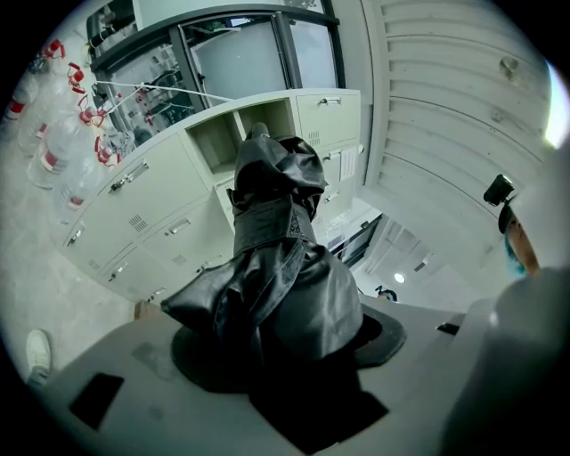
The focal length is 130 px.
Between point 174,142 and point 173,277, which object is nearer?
point 174,142

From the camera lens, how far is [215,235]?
0.627m

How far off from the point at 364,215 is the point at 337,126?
7.675ft

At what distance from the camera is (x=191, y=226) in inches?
21.08

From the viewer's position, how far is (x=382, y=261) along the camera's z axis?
13.030 ft

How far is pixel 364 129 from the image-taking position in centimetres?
120.6

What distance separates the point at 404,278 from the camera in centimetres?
329.1

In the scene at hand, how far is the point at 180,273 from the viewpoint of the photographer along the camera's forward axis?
0.630 metres

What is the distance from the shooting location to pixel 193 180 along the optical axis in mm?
440

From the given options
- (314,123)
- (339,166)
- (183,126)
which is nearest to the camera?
(183,126)

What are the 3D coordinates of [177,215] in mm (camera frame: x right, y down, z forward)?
(-456, -52, 473)

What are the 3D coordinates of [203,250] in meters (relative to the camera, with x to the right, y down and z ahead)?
(-0.436, 0.123, 0.637)

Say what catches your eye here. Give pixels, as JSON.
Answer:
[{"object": "umbrella", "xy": [268, 266]}]

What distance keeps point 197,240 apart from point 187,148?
41.3 centimetres

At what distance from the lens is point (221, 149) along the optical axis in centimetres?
73.4

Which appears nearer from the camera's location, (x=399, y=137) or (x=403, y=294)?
(x=399, y=137)

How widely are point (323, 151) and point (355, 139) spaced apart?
28.6cm

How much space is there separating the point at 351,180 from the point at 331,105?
0.548 metres
